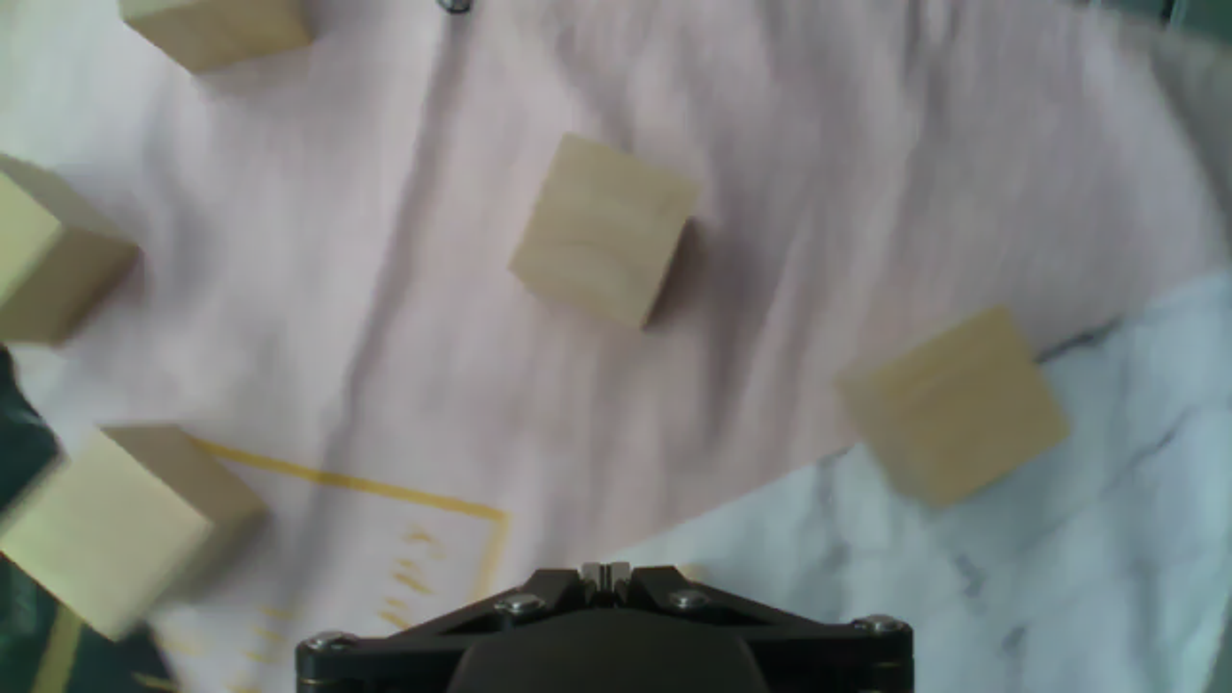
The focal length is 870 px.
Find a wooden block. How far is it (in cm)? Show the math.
Position in the image: (955, 412)
Edge pixels: (872, 450), (1037, 366)
Size in the image = √((1037 − 872)² + (450 − 366)²) = 185 px
Actual size ≈ 7.1 cm
Depth = focal length × actual size / size in the image = 870 × 7.1 / 185 = 33.4 cm
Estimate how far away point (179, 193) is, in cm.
38.5
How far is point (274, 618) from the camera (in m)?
0.376
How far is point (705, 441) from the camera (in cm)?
38.8
